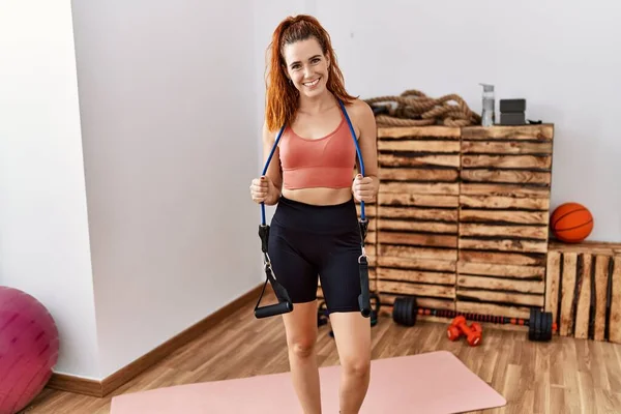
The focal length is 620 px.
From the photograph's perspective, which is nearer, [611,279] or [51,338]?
[51,338]

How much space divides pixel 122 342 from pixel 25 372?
1.67ft

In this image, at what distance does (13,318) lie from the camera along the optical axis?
2494 millimetres

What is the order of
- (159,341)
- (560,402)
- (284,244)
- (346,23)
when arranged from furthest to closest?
(346,23) > (159,341) > (560,402) > (284,244)

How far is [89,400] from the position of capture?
9.03ft

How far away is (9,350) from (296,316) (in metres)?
1.20

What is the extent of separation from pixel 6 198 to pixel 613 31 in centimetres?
324

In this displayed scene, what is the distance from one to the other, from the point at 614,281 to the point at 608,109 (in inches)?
38.2

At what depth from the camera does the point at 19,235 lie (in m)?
2.83

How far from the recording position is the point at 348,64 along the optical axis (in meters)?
3.94

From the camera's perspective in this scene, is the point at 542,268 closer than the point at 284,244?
No

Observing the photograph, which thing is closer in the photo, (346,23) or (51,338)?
(51,338)

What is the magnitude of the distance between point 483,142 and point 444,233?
21.9 inches

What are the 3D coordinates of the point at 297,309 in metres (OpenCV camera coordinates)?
(-0.04, 0.34, 2.05)

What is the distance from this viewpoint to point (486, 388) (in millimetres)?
2723

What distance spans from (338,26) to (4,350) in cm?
267

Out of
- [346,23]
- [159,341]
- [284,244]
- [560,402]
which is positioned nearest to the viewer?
[284,244]

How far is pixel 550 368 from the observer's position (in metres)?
2.94

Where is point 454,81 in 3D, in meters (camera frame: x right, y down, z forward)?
(0.87, -0.76, 3.74)

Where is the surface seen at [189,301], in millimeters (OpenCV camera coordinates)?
(-673, 528, 3451)

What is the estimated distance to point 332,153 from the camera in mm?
1981

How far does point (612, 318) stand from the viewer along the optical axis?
128 inches

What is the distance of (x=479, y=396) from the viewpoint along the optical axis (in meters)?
2.65
